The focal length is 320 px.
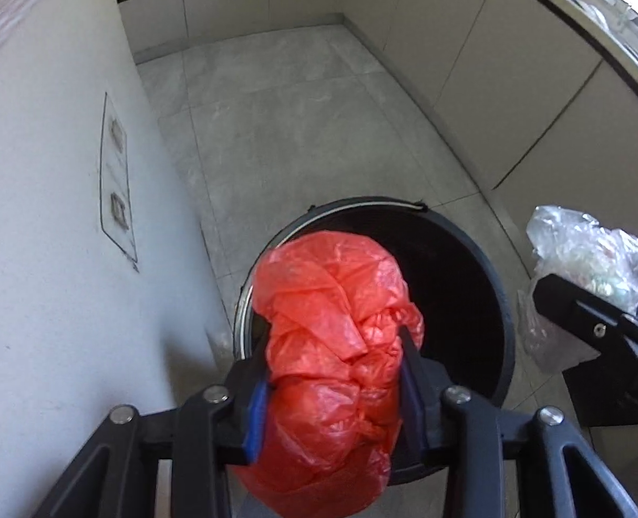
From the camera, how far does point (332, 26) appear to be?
5.018ft

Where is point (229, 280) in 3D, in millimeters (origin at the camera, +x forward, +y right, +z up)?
(945, -270, -67)

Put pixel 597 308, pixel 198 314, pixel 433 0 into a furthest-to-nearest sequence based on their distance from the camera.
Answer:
pixel 433 0, pixel 198 314, pixel 597 308

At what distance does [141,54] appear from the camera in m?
1.250

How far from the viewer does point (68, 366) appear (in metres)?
0.111

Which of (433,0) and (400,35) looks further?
(400,35)

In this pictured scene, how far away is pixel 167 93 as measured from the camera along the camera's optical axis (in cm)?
121.7

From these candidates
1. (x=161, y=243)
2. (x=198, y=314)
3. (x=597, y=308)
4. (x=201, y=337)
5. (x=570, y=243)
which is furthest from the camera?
(x=198, y=314)

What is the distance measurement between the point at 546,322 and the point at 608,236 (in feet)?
0.173

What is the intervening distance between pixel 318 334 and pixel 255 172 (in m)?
1.081

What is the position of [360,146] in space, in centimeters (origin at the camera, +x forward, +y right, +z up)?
(118.6, 16.0, 43.6)

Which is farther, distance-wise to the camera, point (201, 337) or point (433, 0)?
point (433, 0)

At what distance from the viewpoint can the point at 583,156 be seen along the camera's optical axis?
0.635 meters

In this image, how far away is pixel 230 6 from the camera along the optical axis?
3.988ft

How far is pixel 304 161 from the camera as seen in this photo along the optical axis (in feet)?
3.718

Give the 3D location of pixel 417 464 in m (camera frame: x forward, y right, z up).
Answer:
(0.199, 0.073, -0.157)

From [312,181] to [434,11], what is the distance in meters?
0.838

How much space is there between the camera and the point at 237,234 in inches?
39.50

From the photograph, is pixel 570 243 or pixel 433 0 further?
pixel 433 0

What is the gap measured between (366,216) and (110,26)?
425 mm

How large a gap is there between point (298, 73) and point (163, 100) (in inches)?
25.18

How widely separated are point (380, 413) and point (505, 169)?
44.83 inches

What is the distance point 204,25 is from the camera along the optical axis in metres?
1.268
